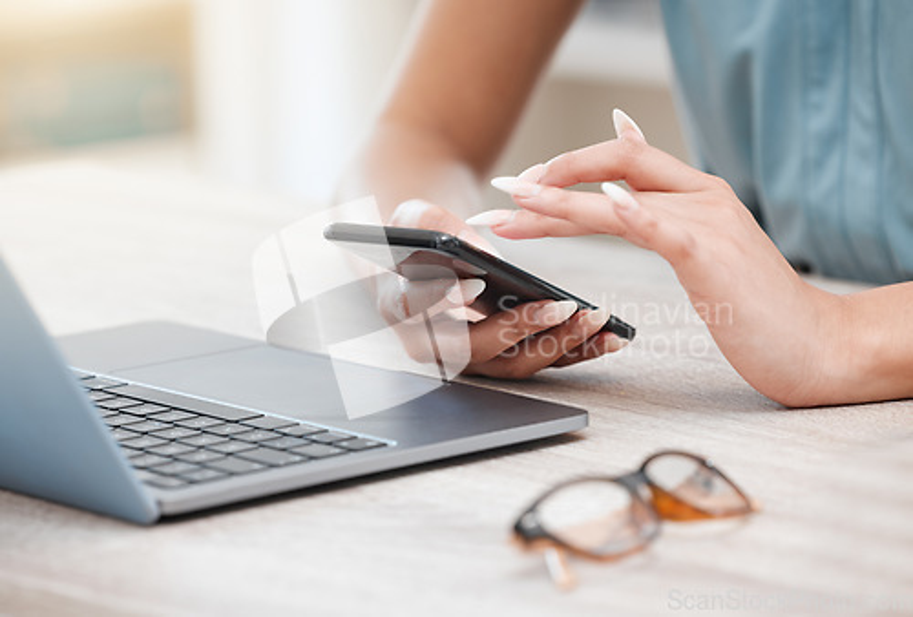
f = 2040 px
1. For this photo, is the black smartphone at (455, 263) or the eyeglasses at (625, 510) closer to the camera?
The eyeglasses
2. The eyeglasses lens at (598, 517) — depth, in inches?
Approx. 32.3 inches
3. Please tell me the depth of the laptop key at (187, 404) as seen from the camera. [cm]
Approx. 97.5 centimeters
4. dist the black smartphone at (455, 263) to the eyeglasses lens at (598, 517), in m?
Approx. 0.208 meters
